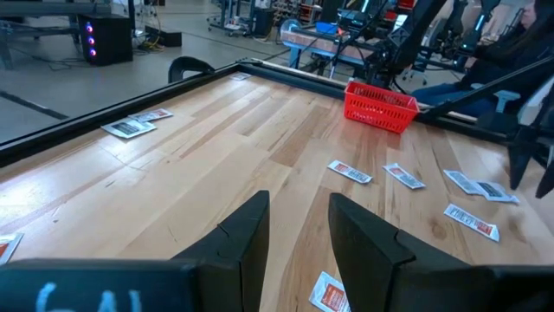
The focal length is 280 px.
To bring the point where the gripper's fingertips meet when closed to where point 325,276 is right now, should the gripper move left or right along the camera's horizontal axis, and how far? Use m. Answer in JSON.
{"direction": "right", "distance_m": 0.033}

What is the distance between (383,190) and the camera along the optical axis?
396 mm

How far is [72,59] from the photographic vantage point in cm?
285.1

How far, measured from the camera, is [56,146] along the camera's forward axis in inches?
14.20

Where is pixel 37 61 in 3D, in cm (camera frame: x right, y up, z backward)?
(-229.9, 92.4, -263.9)

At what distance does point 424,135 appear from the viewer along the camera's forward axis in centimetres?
61.1

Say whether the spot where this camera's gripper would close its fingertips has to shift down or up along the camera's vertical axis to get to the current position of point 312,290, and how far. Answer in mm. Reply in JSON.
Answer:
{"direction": "down", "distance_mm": 95}

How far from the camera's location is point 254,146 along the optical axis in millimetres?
438

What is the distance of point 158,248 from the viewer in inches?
10.03

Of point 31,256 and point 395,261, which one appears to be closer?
point 395,261

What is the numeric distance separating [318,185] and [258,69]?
50.0 centimetres

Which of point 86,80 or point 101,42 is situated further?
point 101,42

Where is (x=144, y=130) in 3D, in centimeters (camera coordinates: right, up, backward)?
(-20.3, 4.3, -42.1)

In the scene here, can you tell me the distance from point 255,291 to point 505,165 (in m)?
0.658

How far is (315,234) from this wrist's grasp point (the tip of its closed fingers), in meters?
0.203

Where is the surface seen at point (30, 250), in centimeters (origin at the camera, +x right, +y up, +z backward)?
(-20.9, -7.6, -23.3)

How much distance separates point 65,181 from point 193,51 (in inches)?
132.84

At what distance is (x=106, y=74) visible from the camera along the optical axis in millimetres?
2671

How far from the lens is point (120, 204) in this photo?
29.3 cm

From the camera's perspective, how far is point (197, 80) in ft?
1.992

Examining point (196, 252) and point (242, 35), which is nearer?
point (196, 252)

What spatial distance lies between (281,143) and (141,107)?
246mm

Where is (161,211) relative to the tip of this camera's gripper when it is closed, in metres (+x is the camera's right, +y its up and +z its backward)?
(-0.134, -0.035, -0.184)

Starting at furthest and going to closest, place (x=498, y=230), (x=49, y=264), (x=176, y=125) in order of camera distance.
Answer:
(x=176, y=125) → (x=498, y=230) → (x=49, y=264)

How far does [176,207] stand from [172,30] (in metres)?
3.896

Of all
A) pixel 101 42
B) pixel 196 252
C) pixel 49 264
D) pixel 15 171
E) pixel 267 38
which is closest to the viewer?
pixel 49 264

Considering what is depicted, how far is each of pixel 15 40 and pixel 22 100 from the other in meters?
1.570
